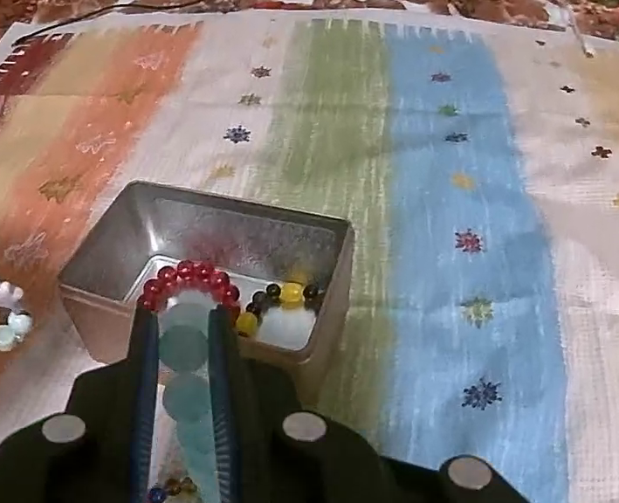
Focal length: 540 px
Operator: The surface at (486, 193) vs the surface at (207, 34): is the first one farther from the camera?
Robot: No.
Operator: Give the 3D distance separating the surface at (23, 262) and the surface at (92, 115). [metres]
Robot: Approximately 0.199 metres.
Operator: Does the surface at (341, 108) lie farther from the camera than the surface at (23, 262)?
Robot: Yes.
